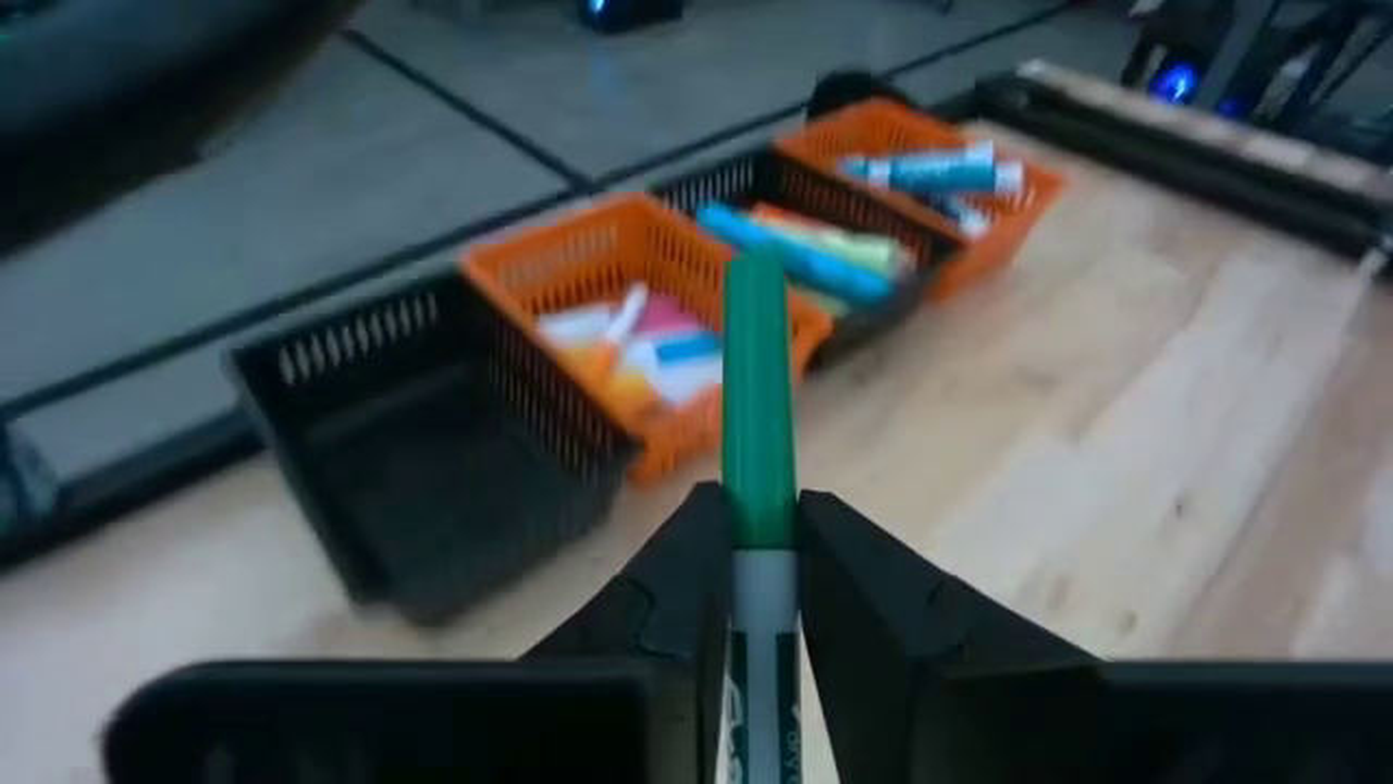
Query: Who's farther from the camera here, the blue marker @ (815, 268) or the green marker @ (756, 406)? Tell me briefly.
Result: It's the blue marker.
Query: What would you say the width of the black bin @ (451, 456) is in mm? Tell me briefly.
Result: Something like 110 mm.
Query: Tell me how far it is between the black bin @ (451, 456) and the blue marker @ (815, 268). Answer in mm. Tell me briefly.
Result: My estimate is 210 mm.
Query: Estimate depth: the black bin @ (451, 456). Answer in mm. Tell me briefly.
Result: It's roughly 324 mm from the lens.
